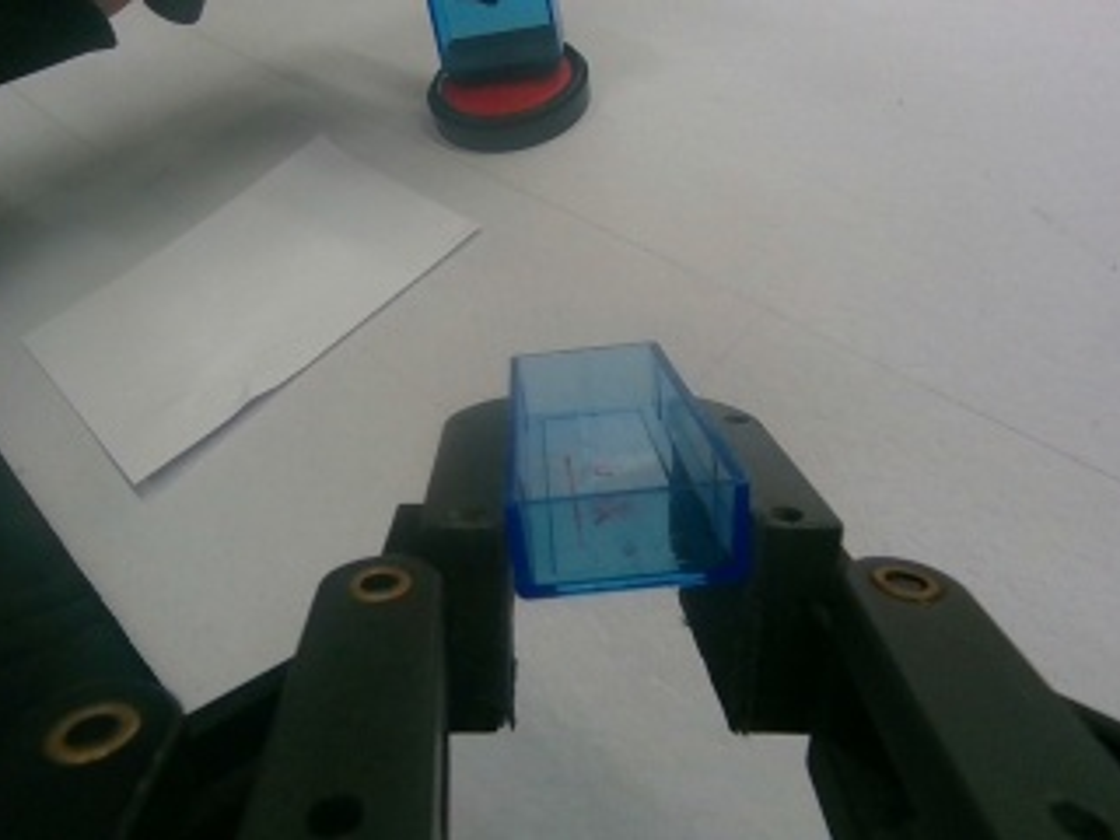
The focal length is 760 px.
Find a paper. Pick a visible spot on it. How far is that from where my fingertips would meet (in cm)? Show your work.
Where the fingertips would meet: at (587, 463), depth ≈ 11.2 cm
Paper: at (225, 313), depth ≈ 27.9 cm
Ahead = object depth − fingertip depth = 27.9 − 11.2 = 16.7 cm
Right of the fingertips ≈ -12.0 cm
Down from the fingertips ≈ -4.5 cm
Distance = √(ahead² + right² + down²) = √(16.7² + (-12.0)² + (-4.5)²) = 21.1 cm
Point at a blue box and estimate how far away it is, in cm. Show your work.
Pixel: (498, 40)
Edges: (439, 40), (561, 40)
Span in pixels = 561 − 439 = 122 px
Physical span ≈ 4.8 cm
Depth = focal length × physical span / span in pixels = 760 × 4.8 / 122 = 29.9 cm
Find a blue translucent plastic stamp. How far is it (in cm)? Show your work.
Pixel: (509, 89)
Edges: (439, 75), (586, 75)
Span in pixels = 586 − 439 = 147 px
Physical span ≈ 6.1 cm
Depth = focal length × physical span / span in pixels = 760 × 6.1 / 147 = 31.5 cm
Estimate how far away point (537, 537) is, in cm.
8.0
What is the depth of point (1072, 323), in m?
0.220
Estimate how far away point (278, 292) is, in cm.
28.2
